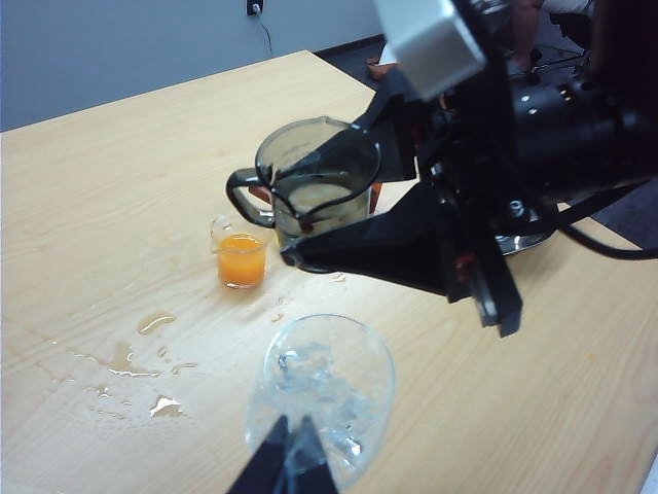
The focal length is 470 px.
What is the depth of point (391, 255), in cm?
21.7
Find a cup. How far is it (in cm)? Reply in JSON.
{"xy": [319, 164], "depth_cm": 24.3}
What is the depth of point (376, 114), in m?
0.244
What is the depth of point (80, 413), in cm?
38.7
